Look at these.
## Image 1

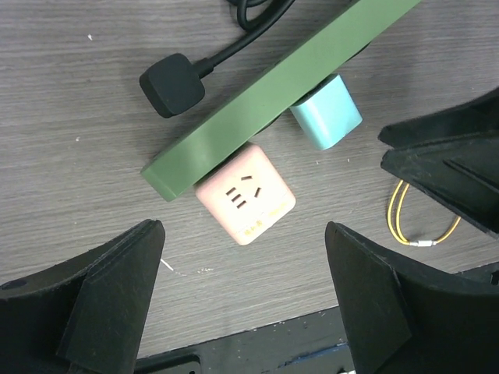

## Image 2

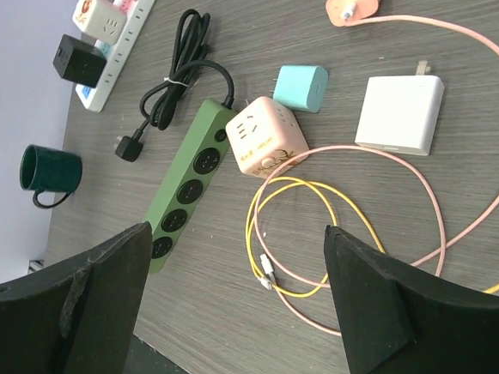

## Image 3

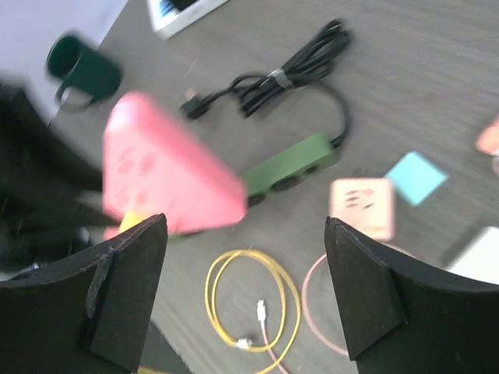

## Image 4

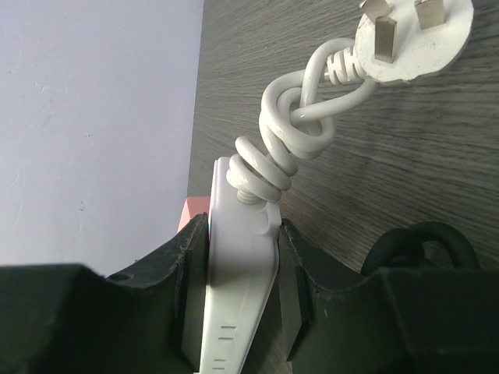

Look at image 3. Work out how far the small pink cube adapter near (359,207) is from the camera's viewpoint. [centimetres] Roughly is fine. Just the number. 29
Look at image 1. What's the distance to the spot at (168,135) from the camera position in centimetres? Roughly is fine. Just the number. 25
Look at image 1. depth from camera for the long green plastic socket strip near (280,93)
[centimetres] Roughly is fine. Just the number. 21
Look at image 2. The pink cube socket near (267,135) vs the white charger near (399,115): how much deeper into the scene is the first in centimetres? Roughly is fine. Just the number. 4
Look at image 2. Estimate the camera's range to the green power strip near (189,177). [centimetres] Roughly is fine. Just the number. 40
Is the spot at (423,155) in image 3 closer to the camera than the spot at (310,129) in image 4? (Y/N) N
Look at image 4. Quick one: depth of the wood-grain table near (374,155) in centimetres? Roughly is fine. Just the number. 15
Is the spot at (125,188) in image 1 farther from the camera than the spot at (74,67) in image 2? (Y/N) N
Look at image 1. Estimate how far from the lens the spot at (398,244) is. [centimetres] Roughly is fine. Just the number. 35
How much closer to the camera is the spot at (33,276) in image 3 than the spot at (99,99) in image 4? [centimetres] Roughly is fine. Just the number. 42
